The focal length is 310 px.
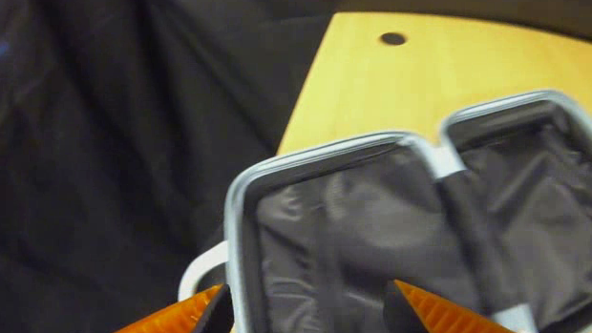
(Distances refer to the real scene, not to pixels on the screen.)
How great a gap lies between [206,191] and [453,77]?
2.360ft

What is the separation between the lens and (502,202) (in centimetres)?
28.9

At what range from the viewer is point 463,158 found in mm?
327

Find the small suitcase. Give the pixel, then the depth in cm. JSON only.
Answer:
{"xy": [313, 257], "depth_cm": 27.2}

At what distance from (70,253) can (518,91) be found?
0.870 meters

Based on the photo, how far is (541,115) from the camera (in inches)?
11.79

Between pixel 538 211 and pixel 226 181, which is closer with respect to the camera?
pixel 538 211

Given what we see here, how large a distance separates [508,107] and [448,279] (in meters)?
0.239

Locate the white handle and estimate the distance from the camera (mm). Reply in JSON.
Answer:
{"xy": [194, 279], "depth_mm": 268}

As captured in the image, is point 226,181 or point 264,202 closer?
point 264,202

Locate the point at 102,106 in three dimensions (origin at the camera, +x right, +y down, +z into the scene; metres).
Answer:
(-0.382, -0.135, 0.506)

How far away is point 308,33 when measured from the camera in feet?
2.281

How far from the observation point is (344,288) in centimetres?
24.7

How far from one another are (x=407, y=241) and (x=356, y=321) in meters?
0.093

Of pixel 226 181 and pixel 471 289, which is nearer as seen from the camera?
pixel 471 289

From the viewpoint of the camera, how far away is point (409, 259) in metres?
0.247

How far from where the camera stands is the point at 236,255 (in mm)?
259

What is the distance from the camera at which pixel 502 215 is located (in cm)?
28.1

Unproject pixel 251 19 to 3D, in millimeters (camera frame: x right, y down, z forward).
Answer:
(-110, -405, 659)
